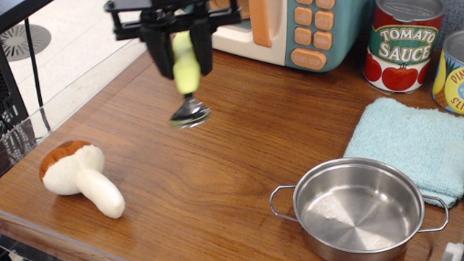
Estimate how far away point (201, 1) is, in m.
0.418
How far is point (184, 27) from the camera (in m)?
0.438
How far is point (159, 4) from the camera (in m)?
0.414
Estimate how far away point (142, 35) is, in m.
0.439
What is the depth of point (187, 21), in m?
0.434
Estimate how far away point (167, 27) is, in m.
0.436
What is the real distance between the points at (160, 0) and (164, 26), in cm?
2.6
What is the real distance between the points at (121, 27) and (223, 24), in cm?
8.0
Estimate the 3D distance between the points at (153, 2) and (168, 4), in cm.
1.1
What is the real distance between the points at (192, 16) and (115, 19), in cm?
5.9
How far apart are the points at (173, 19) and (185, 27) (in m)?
0.011
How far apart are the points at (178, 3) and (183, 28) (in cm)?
2.7
